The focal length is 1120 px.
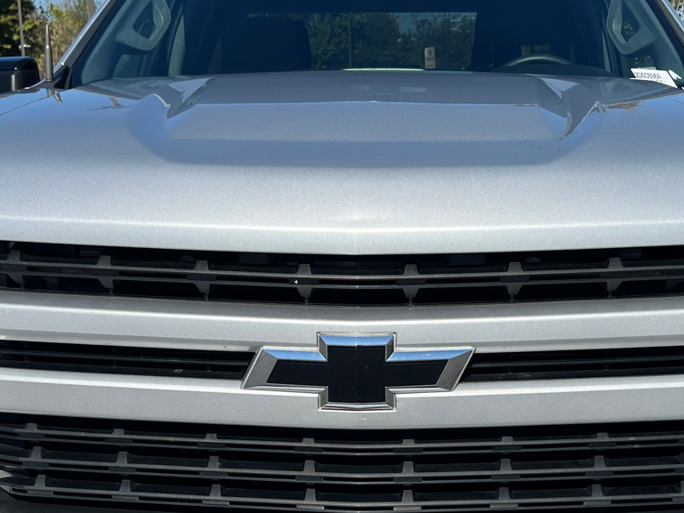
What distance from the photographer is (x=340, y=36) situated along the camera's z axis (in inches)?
128

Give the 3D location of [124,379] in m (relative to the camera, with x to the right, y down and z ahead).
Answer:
(-0.34, 0.19, 1.78)

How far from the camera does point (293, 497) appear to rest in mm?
1775

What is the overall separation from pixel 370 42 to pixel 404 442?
68.4 inches

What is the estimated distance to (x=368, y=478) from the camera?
1749 mm

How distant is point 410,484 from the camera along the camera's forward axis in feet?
5.75

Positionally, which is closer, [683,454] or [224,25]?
[683,454]

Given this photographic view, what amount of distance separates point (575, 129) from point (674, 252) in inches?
13.8

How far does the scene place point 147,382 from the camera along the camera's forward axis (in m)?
1.77

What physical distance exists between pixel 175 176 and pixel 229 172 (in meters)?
0.09

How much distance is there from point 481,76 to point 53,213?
123 cm

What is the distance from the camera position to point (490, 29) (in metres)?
3.27

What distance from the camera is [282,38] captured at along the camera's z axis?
3.20 meters

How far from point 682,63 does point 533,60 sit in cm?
41

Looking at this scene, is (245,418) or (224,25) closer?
(245,418)

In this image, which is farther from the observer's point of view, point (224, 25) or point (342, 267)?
point (224, 25)

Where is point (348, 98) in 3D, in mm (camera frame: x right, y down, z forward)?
(14, -316, 2287)

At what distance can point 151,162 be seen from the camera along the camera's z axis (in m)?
1.86

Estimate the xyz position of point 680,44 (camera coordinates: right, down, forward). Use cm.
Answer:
(94, -58, 313)

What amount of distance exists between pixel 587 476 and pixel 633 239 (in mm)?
388

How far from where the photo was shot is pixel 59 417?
183 centimetres
